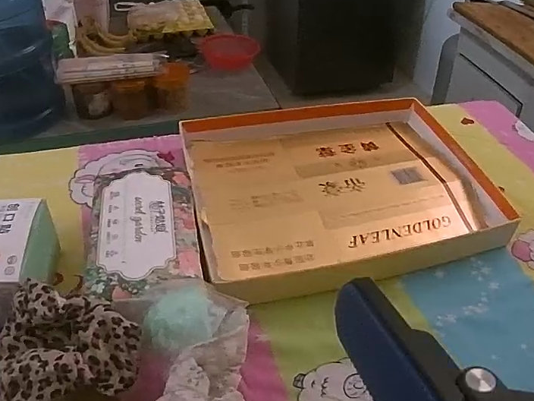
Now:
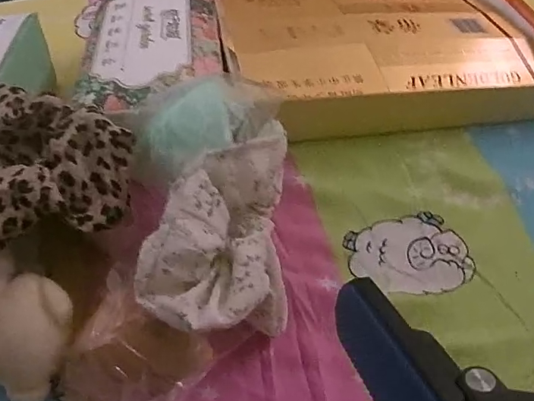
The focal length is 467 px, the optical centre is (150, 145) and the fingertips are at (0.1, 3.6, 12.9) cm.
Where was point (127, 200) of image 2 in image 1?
[137, 371]
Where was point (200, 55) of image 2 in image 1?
[183, 248]
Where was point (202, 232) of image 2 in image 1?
[192, 398]
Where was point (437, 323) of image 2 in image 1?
out of view
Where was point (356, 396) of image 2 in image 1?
out of view
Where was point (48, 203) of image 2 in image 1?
[83, 379]
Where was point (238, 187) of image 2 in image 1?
[216, 364]
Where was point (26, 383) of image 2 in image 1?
out of view
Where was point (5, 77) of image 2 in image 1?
[29, 265]
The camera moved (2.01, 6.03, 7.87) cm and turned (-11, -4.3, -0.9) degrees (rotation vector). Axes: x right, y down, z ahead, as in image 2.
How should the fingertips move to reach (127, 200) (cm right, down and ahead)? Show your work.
Same point in image 1: (137, 371)
Lens distortion: too large to triangulate
Estimated depth ≈ 19.7 cm
Right of the camera = (x - centre x) × depth / focal length = (127 - 150) × 19.7 / 467 = -1.0 cm
Down from the camera = (y - centre y) × depth / focal length = (200 - 145) × 19.7 / 467 = 2.3 cm
Offset = (right, down, depth) - fingertips = (-1.0, 2.3, 19.7) - (0.1, 3.6, 12.9) = (-1.1, -1.3, 6.8) cm
Between the fingers? no
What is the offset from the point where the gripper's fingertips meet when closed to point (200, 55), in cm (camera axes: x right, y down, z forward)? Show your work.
Same point in image 1: (183, 248)
Lens distortion: small
With the camera's turn undone = (183, 248) rotated by (11, 4.3, 0.9) degrees = (216, 158)
Disparity in y = 158 - 55 = 103 px
Pixels from centre = 158 - 145 = 13 px
Depth = (focal length × move down - pixels from centre × move ahead) / disparity = (467 × 6.03 - 13 × 7.87) / 103 = (2816.01 - 102.31) / 103 = 2713.7 / 103 = 26.3 cm
Right of the camera = (x - centre x) × depth / focal length = (200 - 150) × 26.3 / 467 = 2.8 cm
Down from the camera = (y - centre y) × depth / focal length = (55 - 145) × 26.3 / 467 = -5.1 cm
Offset = (right, down, depth) - fingertips = (2.8, -5.1, 26.3) - (0.1, 3.6, 12.9) = (2.7, -8.7, 13.4) cm
Between the fingers? no
